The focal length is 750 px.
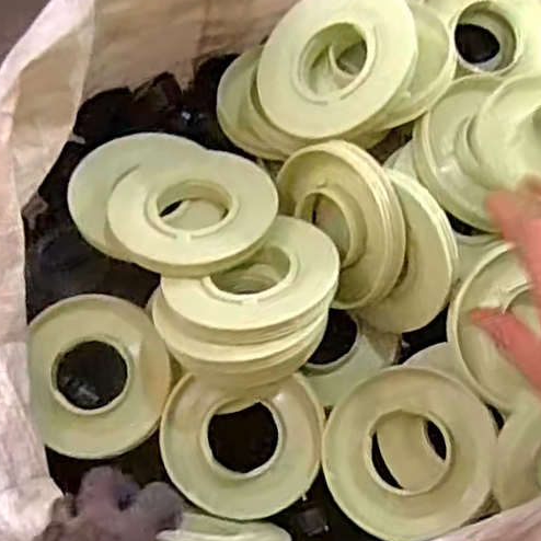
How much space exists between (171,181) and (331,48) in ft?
0.561

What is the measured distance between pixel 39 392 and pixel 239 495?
0.178 metres

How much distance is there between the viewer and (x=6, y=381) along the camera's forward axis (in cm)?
57.2

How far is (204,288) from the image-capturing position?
21.78 inches

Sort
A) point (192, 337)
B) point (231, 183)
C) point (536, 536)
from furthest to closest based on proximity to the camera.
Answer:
point (231, 183) > point (192, 337) > point (536, 536)

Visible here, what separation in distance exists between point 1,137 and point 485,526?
0.414 metres

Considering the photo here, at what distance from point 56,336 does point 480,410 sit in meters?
0.335

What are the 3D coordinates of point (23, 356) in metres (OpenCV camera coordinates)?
(-0.195, 0.068, 0.587)

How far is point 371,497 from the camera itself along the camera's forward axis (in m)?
0.560

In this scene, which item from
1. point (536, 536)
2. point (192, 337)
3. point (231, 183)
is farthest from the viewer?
point (231, 183)

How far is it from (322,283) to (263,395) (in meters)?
0.111

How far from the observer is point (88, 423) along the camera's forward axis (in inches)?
23.40

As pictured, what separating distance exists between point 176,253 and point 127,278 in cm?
11.7

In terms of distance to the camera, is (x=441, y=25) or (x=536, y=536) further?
(x=441, y=25)

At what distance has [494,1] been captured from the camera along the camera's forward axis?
661 millimetres

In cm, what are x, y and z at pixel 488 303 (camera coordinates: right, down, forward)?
(15.6, 2.4, 53.6)

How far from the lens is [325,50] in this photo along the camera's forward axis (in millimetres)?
631

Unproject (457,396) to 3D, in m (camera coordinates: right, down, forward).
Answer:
(0.139, 0.094, 0.551)

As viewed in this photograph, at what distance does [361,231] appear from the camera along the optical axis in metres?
0.573

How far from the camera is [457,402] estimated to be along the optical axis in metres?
0.551

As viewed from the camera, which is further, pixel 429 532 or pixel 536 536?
pixel 429 532

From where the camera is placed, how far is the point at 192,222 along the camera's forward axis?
2.085 ft

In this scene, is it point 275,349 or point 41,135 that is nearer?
point 275,349
